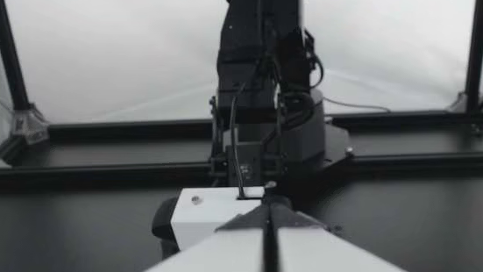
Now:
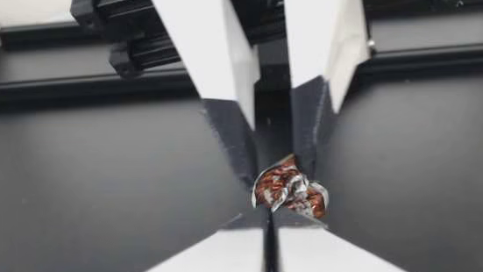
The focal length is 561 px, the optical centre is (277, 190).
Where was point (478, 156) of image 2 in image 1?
[430, 236]
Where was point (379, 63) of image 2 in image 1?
[356, 164]
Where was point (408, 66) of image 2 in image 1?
[381, 168]
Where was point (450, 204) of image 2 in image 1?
[406, 269]
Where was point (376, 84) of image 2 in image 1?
[354, 181]
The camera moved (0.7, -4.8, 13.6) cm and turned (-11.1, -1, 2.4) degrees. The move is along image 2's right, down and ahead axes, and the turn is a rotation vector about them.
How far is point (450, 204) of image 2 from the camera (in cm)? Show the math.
In image 1: (406, 269)
Lens distortion: small
Without the rotation = (406, 269) rotated by (11.1, 1, -2.4) degrees = (416, 154)
Disparity in y = 154 − 204 = -50 px
Pixels from centre = 154 − 190 = -36 px
Depth = (focal length × move down − pixels from centre × move ahead) / disparity = (561 × (-4.8) − (-36) × 13.6) / (-50) = (-2692.8 − (-489.6)) / (-50) = -2203.2 / (-50) = 44.1 cm
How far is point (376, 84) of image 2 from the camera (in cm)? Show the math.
In image 1: (354, 181)
Lens distortion: small
Without the rotation = (354, 181) rotated by (11.1, 1, -2.4) degrees = (363, 67)
Disparity in y = 67 − 84 = -17 px
Pixels from centre = 67 − 190 = -123 px
Depth = (focal length × move down − pixels from centre × move ahead) / disparity = (561 × (-4.8) − (-123) × 13.6) / (-17) = (-2692.8 − (-1672.8)) / (-17) = -1020 / (-17) = 60.0 cm
